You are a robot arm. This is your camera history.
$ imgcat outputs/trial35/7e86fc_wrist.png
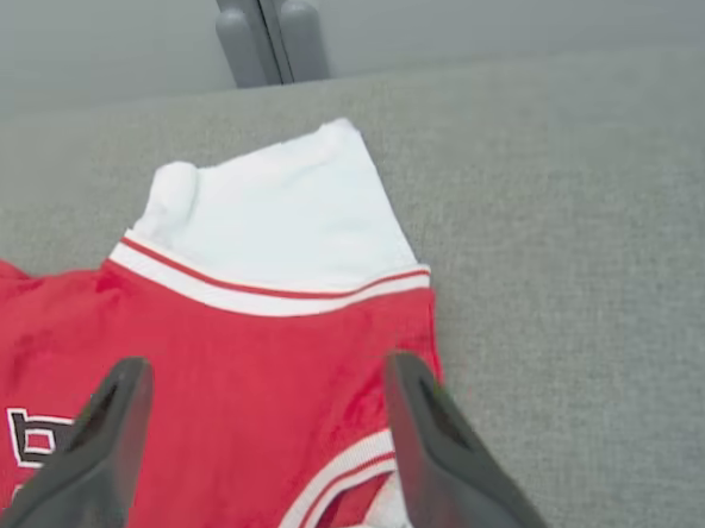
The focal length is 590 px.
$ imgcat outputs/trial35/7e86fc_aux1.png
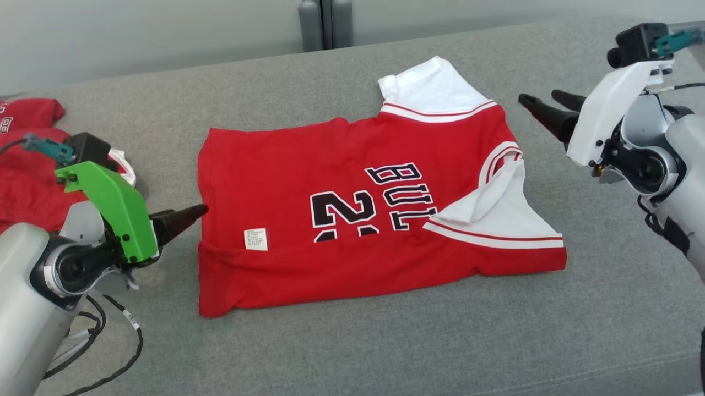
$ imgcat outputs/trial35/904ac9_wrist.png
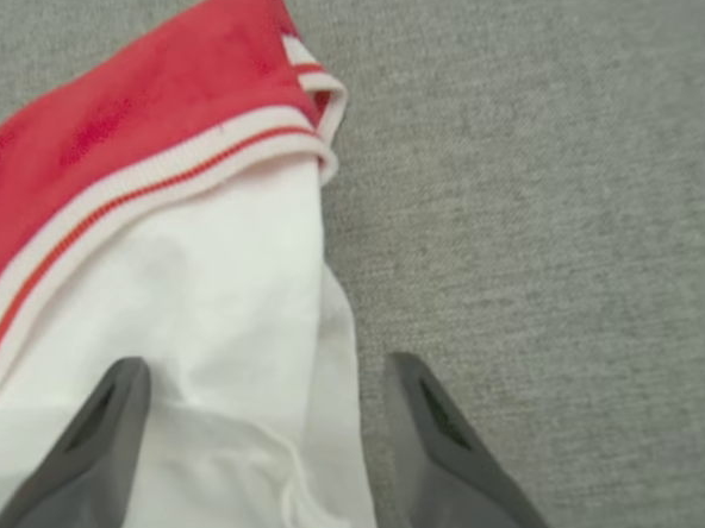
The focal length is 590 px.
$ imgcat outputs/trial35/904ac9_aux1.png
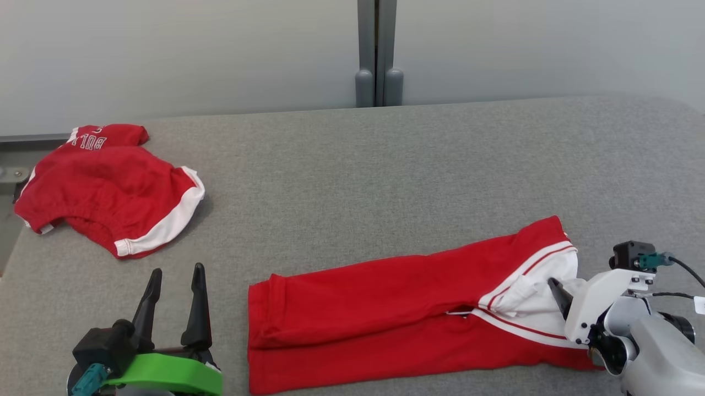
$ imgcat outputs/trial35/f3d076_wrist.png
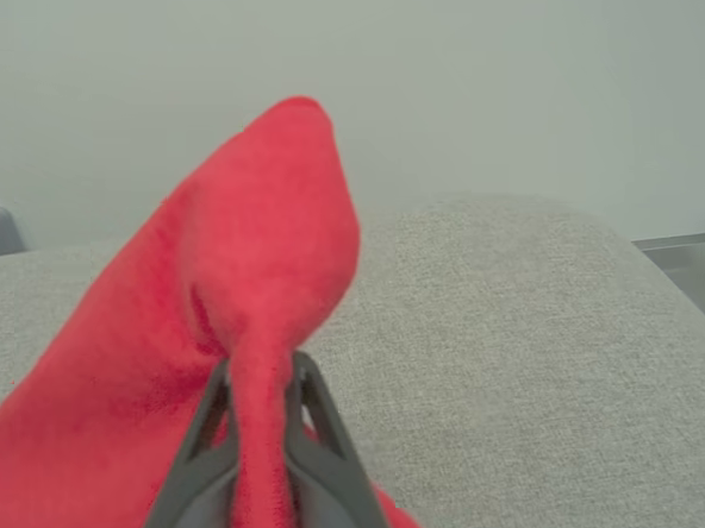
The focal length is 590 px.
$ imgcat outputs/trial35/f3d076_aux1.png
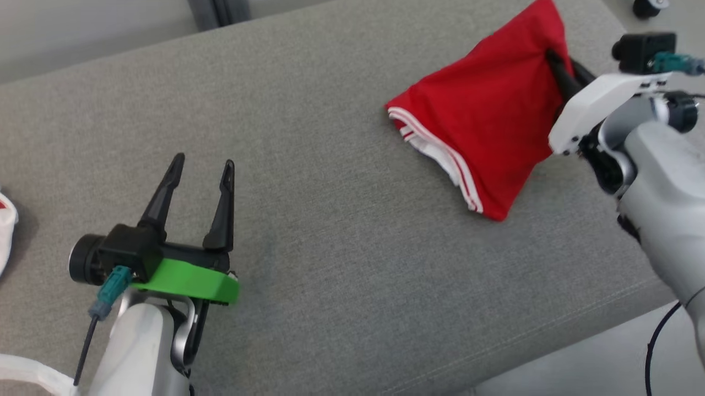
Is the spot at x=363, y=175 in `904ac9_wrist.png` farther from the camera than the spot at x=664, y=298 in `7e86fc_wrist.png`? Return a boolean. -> False
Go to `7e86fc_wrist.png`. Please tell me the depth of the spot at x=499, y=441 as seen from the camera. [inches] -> 9.3 inches.
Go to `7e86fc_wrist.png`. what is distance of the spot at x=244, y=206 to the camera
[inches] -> 12.3 inches.
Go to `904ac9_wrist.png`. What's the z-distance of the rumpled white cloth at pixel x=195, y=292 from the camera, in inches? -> 4.1 inches.
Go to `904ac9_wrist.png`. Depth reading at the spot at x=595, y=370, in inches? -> 4.7 inches.
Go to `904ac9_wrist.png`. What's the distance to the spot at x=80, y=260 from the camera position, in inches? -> 4.1 inches.
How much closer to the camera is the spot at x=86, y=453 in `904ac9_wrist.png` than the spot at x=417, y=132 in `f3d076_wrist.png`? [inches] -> 23.7 inches.
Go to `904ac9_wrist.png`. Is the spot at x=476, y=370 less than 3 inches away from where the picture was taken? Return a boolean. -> False
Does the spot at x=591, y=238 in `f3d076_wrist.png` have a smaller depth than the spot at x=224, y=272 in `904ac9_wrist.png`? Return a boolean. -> False
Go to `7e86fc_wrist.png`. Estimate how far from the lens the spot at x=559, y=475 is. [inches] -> 8.9 inches.
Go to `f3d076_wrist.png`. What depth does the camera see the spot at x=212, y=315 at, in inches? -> 3.9 inches.
